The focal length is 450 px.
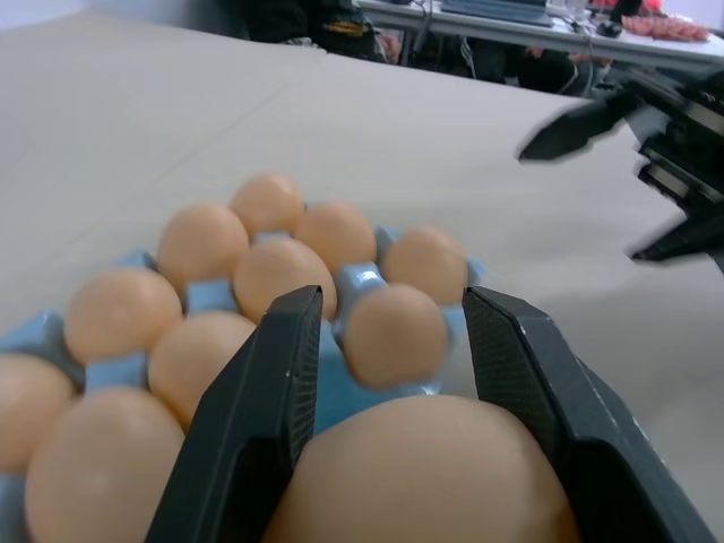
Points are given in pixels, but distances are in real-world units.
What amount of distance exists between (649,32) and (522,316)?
1508 mm

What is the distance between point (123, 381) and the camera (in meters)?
0.160

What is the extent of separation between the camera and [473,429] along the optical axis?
6.5 cm

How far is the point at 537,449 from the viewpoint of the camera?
0.213 feet

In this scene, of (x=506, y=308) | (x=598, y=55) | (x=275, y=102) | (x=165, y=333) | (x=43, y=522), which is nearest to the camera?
(x=506, y=308)

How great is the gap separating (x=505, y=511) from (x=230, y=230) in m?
0.188

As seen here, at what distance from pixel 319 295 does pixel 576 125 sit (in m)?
0.203

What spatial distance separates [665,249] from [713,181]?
0.240 ft

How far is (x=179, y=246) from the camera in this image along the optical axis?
21.8cm

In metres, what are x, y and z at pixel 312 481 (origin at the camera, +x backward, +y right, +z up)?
(-0.063, -0.007, -0.030)

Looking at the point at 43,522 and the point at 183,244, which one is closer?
the point at 43,522

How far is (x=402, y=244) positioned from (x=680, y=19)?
4.807 feet

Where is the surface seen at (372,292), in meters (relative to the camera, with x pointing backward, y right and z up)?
(-0.197, 0.005, -0.008)

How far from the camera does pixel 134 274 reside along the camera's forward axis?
0.623ft

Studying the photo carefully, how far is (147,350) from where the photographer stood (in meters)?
0.172

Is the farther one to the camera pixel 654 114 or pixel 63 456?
pixel 654 114

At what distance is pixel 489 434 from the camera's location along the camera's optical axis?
0.210 ft

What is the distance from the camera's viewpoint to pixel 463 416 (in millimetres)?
66

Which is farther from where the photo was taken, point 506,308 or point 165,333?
point 165,333

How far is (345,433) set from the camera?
6.9 cm

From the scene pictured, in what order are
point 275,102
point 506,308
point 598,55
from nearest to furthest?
point 506,308
point 275,102
point 598,55

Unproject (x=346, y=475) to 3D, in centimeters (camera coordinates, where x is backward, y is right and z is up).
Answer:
(-6.2, -0.2, -2.8)
